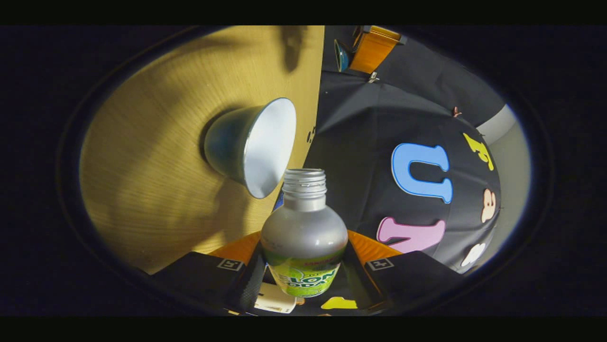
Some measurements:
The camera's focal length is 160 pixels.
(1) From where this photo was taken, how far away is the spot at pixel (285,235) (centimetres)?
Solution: Around 8.4 centimetres.
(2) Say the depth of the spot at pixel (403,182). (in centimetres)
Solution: Around 46.6 centimetres.
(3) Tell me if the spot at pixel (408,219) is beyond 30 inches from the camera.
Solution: No.
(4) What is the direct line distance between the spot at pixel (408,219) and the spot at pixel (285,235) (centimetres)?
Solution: Around 52.6 centimetres.
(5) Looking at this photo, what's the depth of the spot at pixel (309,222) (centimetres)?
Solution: Around 8.7 centimetres.
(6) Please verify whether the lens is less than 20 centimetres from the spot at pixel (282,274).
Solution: Yes.
